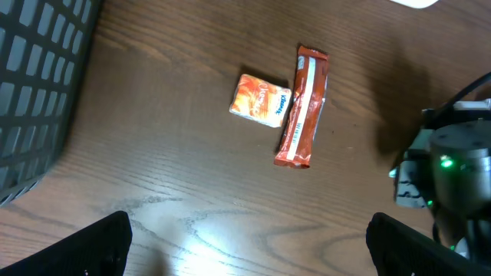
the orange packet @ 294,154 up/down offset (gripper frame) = 101 mm down.
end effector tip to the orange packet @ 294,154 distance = 262 mm.
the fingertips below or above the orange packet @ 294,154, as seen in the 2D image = Below.
